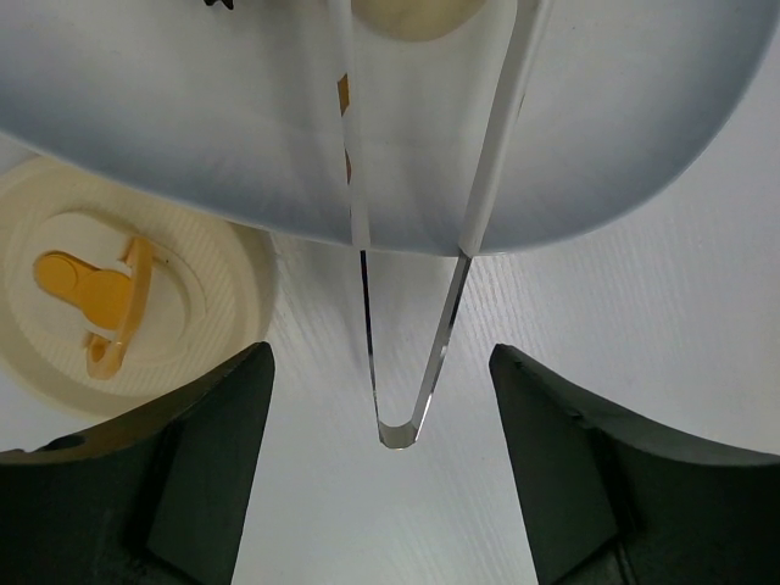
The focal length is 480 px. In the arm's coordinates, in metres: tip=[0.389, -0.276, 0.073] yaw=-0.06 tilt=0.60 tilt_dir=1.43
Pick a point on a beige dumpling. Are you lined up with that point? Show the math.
Beige dumpling: pixel (399, 18)
Going straight down, the gripper lands at: (379, 303)
Offset right in the image ≈ 0.006 m
Offset up in the image ≈ 0.109 m
Image right, in the arm's axes = (cos(yaw), sin(yaw)) = (cos(-0.06), sin(-0.06)) = (0.998, -0.060)
Image up, in the arm's axes = (-sin(yaw), cos(yaw)) = (0.060, 0.998)
Move = offset right × image right + offset up × image up = 0.006 × (0.998, -0.060) + 0.109 × (0.060, 0.998) = (0.013, 0.108) m
Goal = tip + move = (0.389, -0.276) + (0.013, 0.108) = (0.402, -0.168) m
Length of the move = √(0.013² + 0.108²) = 0.109 m
Lined up (within 0.02 m)? 0.109 ≥ 0.02, so no
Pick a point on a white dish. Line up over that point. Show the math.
White dish: pixel (201, 106)
Going straight down, the gripper lands at: (379, 303)
Offset right in the image ≈ -0.066 m
Offset up in the image ≈ 0.079 m
Image right, in the arm's axes = (cos(yaw), sin(yaw)) = (cos(-0.06), sin(-0.06)) = (0.998, -0.060)
Image up, in the arm's axes = (-sin(yaw), cos(yaw)) = (0.060, 0.998)
Move = offset right × image right + offset up × image up = -0.066 × (0.998, -0.060) + 0.079 × (0.060, 0.998) = (-0.061, 0.083) m
Goal = tip + move = (0.389, -0.276) + (-0.061, 0.083) = (0.328, -0.193) m
Length of the move = √((-0.061)² + 0.083²) = 0.103 m
Already lined up (within 0.02 m)? 0.103 ≥ 0.02, so no
